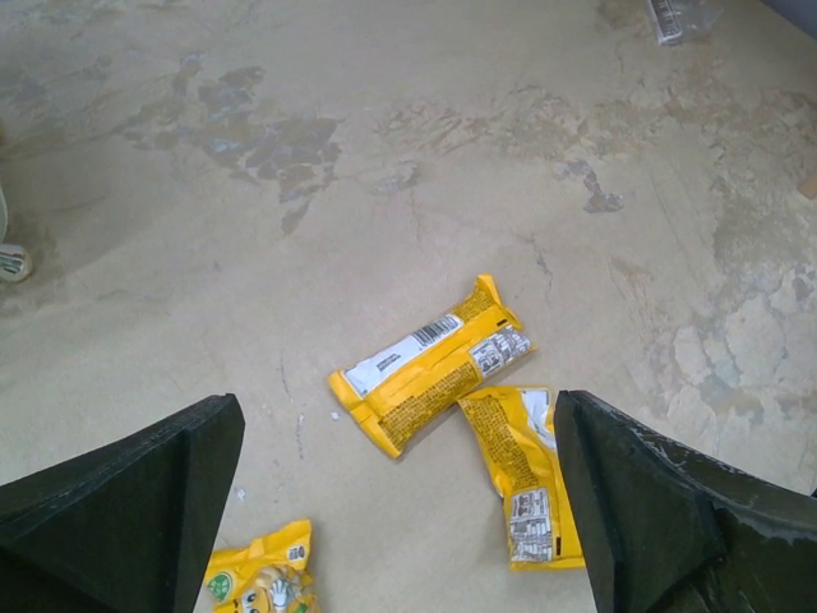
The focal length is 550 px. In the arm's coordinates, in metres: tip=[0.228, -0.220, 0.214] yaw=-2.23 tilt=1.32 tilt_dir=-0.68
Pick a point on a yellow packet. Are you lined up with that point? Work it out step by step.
Yellow packet: pixel (402, 386)
Where the gripper would land if it went straight down: (380, 512)
Gap right in the picture ≈ 0.010 m
Gap up in the picture ≈ 0.070 m
Picture right, in the arm's axes = (cos(yaw), sin(yaw)) = (cos(-2.23), sin(-2.23)) = (-0.612, -0.790)
Picture up, in the arm's axes = (-sin(yaw), cos(yaw)) = (0.790, -0.612)
Move = gap right × picture right + gap up × picture up = 0.010 × (-0.612, -0.790) + 0.070 × (0.790, -0.612) = (0.049, -0.051) m
Target = tip + move = (0.228, -0.220) + (0.049, -0.051) = (0.277, -0.271) m
Length of the move = √(0.049² + (-0.051)²) = 0.071 m
Lined up (within 0.02 m)? 0.071 ≥ 0.02, so no
